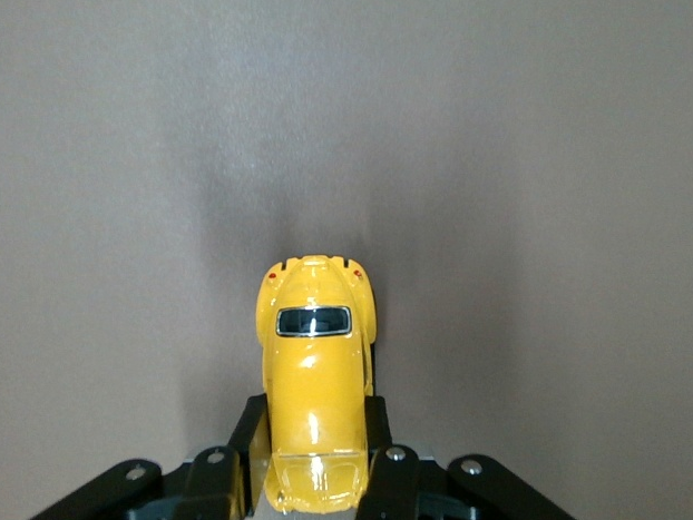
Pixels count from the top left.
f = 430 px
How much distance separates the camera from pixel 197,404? Its depth is about 18.3 cm.
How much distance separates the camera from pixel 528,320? Its depth is about 18.7 cm.
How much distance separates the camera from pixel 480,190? Its depth is about 17.8 cm.
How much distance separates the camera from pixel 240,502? Its depth is about 10.9 cm.
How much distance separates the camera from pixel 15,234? Its depth is about 16.9 cm.
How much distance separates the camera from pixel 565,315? Its depth is about 18.8 cm.
